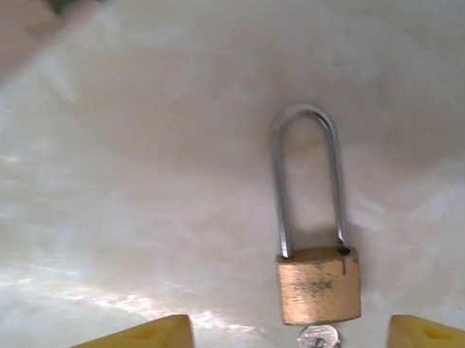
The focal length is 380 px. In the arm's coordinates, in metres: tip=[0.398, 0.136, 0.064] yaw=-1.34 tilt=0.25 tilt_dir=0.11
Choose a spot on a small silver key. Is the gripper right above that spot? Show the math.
Small silver key: at (321, 345)
Going straight down, the gripper lands at: (289, 263)
Error right in the picture ≈ 0.014 m
Error up in the picture ≈ -0.042 m
Picture right, in the arm's axes = (cos(yaw), sin(yaw)) = (cos(-1.34), sin(-1.34)) = (0.229, -0.973)
Picture up, in the arm's axes = (-sin(yaw), cos(yaw)) = (0.973, 0.229)
Move = error right × picture right + error up × picture up = 0.014 × (0.229, -0.973) + (-0.042) × (0.973, 0.229) = (-0.038, -0.023) m
Goal = tip + move = (0.398, 0.136) + (-0.038, -0.023) = (0.360, 0.113) m
Length of the move = √((-0.038)² + (-0.023)²) = 0.044 m
Lined up (within 0.02 m)? 0.044 ≥ 0.02, so no
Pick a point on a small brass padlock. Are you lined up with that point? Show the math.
Small brass padlock: at (320, 286)
Going straight down, the gripper lands at: (289, 263)
Error right in the picture ≈ 0.011 m
Error up in the picture ≈ -0.009 m
Picture right, in the arm's axes = (cos(yaw), sin(yaw)) = (cos(-1.34), sin(-1.34)) = (0.229, -0.973)
Picture up, in the arm's axes = (-sin(yaw), cos(yaw)) = (0.973, 0.229)
Move = error right × picture right + error up × picture up = 0.011 × (0.229, -0.973) + (-0.009) × (0.973, 0.229) = (-0.006, -0.013) m
Goal = tip + move = (0.398, 0.136) + (-0.006, -0.013) = (0.392, 0.123) m
Length of the move = √((-0.006)² + (-0.013)²) = 0.014 m
Lined up (within 0.02 m)? 0.014 < 0.02, so yes
